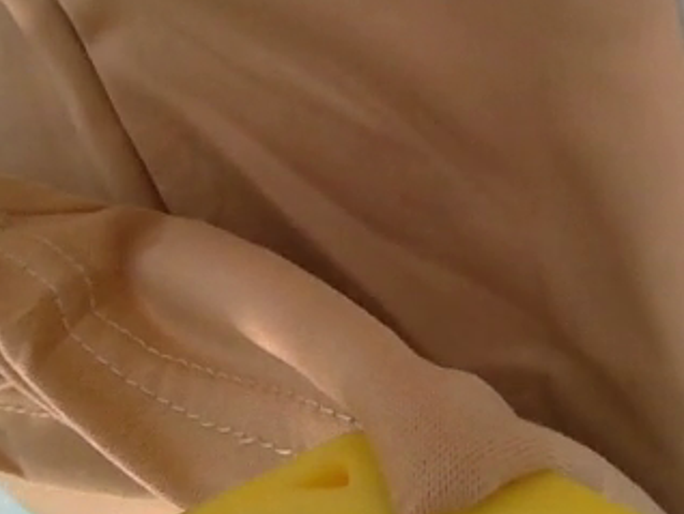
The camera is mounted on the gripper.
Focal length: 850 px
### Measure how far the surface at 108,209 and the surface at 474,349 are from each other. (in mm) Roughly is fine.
75

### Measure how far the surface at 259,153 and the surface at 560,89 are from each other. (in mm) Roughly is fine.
61

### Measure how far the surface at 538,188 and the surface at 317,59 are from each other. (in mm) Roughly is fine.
43

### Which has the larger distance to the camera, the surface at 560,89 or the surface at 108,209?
surface at 108,209

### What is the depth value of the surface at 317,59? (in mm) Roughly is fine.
142

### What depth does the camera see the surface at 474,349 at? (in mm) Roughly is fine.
163

